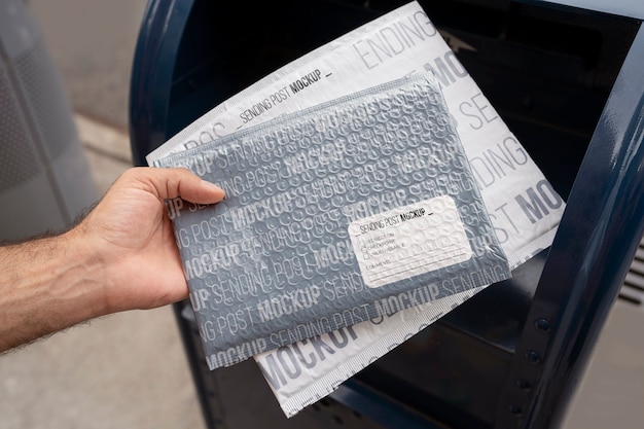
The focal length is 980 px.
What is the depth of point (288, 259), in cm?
69.5
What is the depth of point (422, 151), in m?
0.679
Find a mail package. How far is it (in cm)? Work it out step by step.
Location: (332, 220)
Edge pixels: (187, 279), (468, 165)
Span in pixels = √((468 - 187)² + (279 - 165)²) = 303 px
True span ≈ 21.3 cm
Distance = focal length · true span / span in pixels = 980 · 21.3 / 303 = 68.9 cm
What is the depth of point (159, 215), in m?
0.751
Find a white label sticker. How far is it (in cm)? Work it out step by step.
Location: (409, 241)
Edge pixels: (356, 255), (463, 227)
Span in pixels = √((463 - 356)² + (255 - 227)²) = 111 px
True span ≈ 7.6 cm
Distance = focal length · true span / span in pixels = 980 · 7.6 / 111 = 67.1 cm
